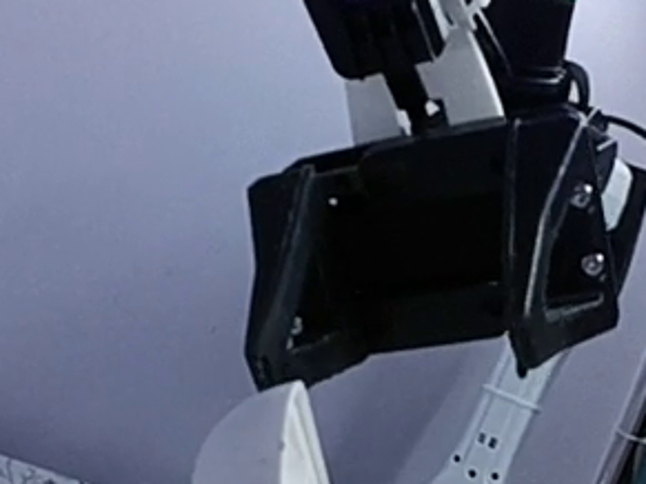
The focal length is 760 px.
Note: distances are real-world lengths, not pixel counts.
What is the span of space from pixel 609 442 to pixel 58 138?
708 mm

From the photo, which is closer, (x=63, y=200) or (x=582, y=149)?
(x=582, y=149)

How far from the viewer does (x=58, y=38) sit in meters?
0.746

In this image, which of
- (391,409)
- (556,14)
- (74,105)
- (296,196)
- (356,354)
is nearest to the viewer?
(296,196)

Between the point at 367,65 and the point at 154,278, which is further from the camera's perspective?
the point at 154,278

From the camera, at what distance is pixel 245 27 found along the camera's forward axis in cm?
75.5

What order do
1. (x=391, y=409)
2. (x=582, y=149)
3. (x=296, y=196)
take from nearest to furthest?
(x=582, y=149) → (x=296, y=196) → (x=391, y=409)

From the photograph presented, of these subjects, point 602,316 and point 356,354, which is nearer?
point 602,316

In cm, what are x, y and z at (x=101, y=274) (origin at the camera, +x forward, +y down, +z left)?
(77.3, 3.2, 23.3)

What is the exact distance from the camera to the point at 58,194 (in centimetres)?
76.3

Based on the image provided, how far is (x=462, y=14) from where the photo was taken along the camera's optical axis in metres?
0.236

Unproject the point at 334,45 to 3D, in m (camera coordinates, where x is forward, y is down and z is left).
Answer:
(0.221, -0.059, -0.003)

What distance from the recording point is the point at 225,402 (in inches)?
31.22

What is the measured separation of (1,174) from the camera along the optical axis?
75.7 cm

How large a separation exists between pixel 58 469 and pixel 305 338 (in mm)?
680

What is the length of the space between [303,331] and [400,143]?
67mm

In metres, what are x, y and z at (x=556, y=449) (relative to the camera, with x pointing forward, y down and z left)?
(0.827, 0.242, -0.269)

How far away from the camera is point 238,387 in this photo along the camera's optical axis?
0.792 metres

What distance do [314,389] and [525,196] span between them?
64.4cm

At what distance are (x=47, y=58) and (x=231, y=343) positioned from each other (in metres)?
0.357

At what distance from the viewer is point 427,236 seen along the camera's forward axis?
244mm

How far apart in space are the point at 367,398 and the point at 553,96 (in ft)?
1.851

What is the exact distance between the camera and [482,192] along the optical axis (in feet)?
0.750
